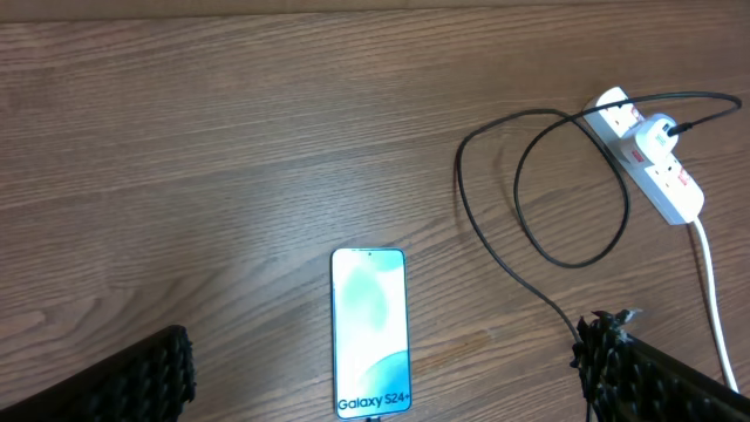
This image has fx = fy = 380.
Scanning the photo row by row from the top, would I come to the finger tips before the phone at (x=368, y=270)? No.
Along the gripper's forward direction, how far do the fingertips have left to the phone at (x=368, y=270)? ~24.5 cm.
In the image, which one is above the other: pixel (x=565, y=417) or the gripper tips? The gripper tips.
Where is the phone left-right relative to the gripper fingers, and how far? 0.7 cm left.
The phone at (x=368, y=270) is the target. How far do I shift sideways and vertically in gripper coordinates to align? 0.7 cm left and 14.7 cm down.
